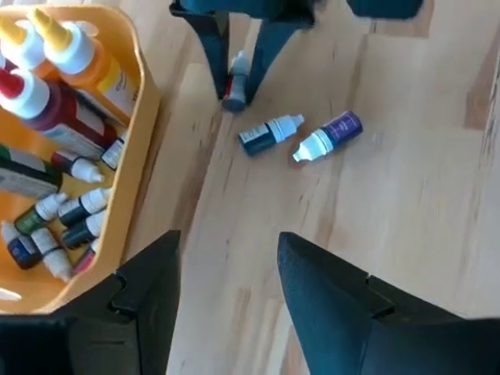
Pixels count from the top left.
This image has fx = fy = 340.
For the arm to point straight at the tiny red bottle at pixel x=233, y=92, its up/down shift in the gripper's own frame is 3.8 centimetres up.
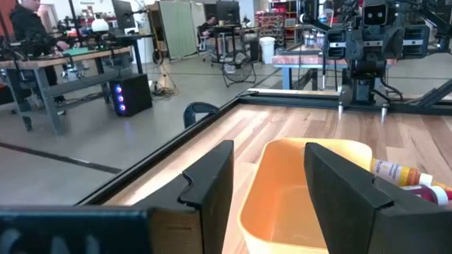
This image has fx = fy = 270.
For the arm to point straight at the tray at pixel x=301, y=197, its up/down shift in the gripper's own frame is 20.0 centimetres down.
